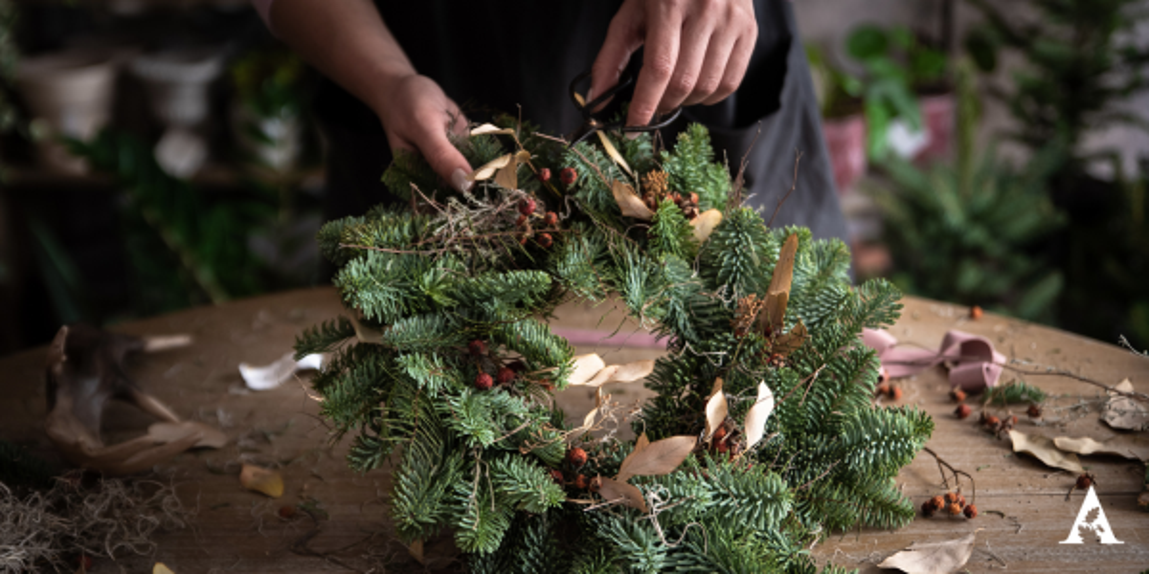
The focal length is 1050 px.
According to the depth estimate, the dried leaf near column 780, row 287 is 69.3 cm from the camera.
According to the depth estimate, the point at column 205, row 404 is 87.8 cm from the camera.
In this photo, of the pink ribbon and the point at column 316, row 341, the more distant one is the pink ribbon.
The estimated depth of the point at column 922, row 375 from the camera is 88.8 cm.
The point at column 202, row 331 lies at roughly 98.1 cm from the camera.
